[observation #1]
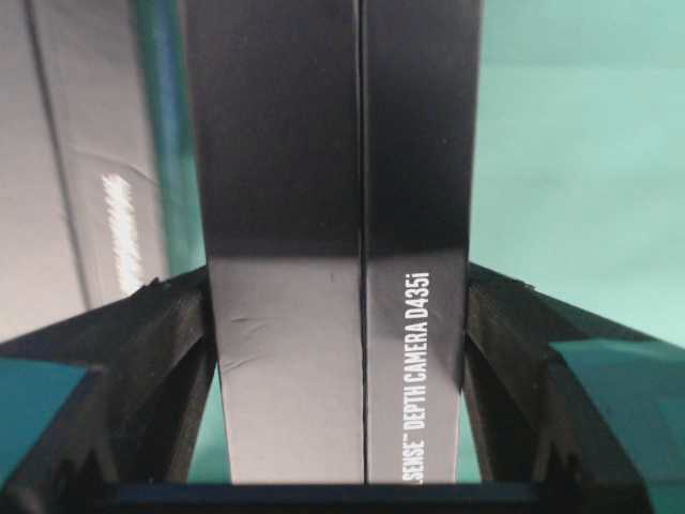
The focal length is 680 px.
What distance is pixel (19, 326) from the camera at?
196 mm
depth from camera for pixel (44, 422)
91 mm
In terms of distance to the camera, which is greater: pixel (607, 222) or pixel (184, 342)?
pixel (607, 222)
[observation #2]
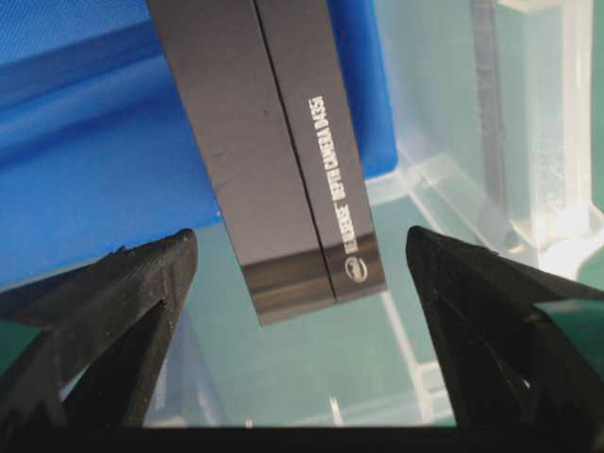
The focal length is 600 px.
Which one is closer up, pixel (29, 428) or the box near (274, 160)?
pixel (29, 428)
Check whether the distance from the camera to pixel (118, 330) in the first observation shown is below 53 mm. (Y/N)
N
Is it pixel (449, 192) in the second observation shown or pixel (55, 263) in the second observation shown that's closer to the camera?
pixel (449, 192) in the second observation shown
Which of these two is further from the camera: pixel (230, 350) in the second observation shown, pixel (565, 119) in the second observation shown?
pixel (230, 350) in the second observation shown
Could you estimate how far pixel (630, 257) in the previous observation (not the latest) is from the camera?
326 mm
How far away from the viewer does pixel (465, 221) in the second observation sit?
240 mm
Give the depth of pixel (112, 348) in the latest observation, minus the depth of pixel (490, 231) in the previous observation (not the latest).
-167 mm
